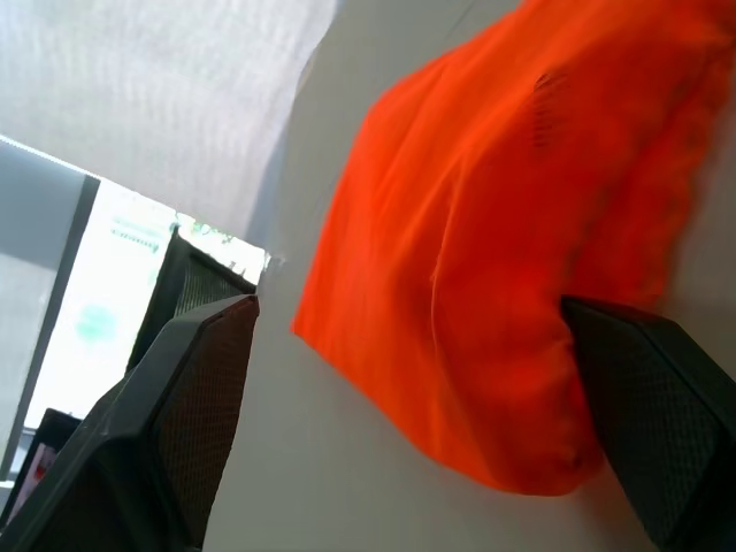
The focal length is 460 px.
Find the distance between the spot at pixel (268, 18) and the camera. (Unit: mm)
743
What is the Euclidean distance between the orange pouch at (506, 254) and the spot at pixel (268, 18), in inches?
31.4
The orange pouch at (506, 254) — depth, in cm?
9.4
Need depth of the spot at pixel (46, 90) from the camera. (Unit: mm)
777
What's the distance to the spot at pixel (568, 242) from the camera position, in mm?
95
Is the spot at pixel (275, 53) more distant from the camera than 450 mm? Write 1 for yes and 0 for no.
1
